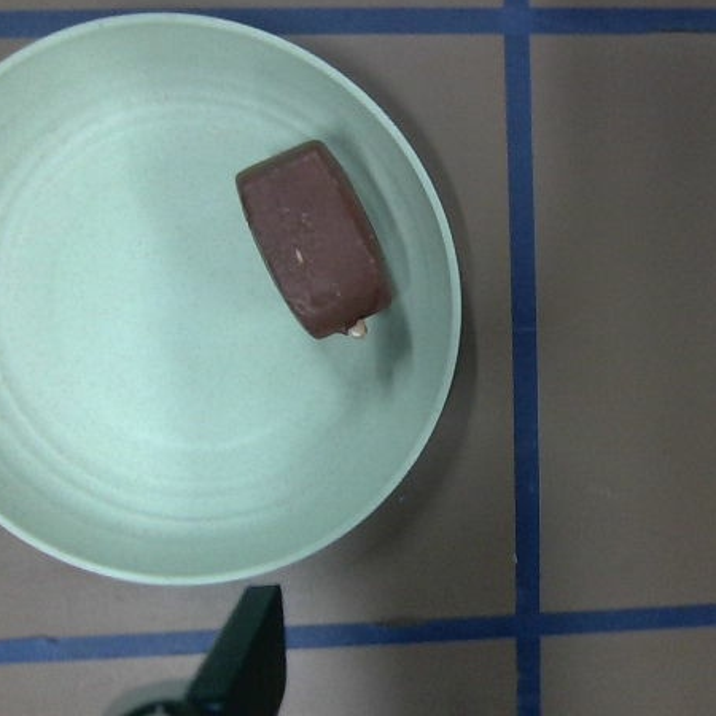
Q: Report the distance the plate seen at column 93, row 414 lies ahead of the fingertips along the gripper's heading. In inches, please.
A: About 4.8 inches
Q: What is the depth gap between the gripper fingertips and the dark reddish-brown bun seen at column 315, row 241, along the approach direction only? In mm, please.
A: About 87 millimetres
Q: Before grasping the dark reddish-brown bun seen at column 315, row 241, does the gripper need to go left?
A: Yes
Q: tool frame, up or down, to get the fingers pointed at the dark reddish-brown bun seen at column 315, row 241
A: Up
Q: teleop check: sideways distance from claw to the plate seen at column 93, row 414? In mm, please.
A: Left 147 millimetres
